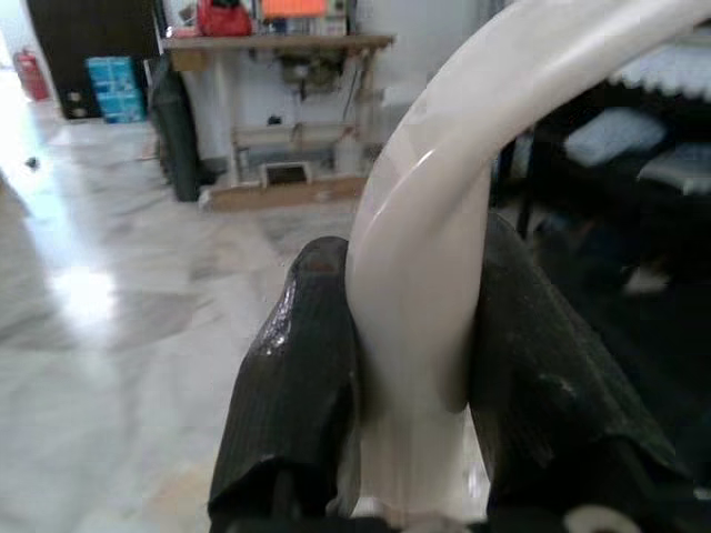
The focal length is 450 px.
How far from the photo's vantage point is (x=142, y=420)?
1.003m

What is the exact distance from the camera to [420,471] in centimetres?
8.3

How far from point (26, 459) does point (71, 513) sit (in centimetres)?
18.2

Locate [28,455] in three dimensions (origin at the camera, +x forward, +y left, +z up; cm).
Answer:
(93.2, 68.4, -41.5)

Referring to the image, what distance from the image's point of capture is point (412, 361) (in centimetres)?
6.7

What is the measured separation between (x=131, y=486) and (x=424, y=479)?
3.301 feet

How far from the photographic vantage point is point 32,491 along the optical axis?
876mm

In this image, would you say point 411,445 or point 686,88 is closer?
point 411,445

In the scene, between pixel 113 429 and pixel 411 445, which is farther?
pixel 113 429

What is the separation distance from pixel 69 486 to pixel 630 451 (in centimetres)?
109.3

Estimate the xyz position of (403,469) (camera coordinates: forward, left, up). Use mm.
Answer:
(83, -9, -39)

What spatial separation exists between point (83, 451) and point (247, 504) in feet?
3.550

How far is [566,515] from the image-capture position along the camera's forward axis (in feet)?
0.302

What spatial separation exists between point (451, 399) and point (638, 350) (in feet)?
3.280

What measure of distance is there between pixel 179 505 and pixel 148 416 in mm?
237

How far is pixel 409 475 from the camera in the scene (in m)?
0.084

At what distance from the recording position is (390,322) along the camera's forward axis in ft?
0.208

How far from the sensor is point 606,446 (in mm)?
83

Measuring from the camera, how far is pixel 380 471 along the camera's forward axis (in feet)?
0.277

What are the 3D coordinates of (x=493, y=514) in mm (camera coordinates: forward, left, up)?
(97, -30, -56)
